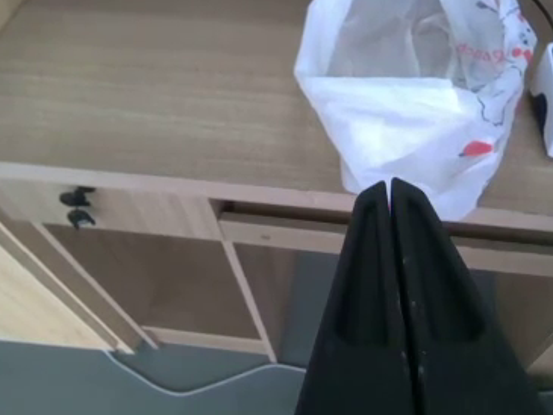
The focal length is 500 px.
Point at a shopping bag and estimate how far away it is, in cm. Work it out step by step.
Pixel: (408, 61)
Endpoints: (302, 37), (518, 98)
Span in pixels = sqrt((518 - 302)^2 + (98 - 37)^2) = 224 px
Actual span: about 21.7 cm
Distance from the camera = focal length * actual span / span in pixels = 500 * 21.7 / 224 = 48.4 cm
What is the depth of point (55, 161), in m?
0.48
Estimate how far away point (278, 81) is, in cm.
54.3
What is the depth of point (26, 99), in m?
0.53
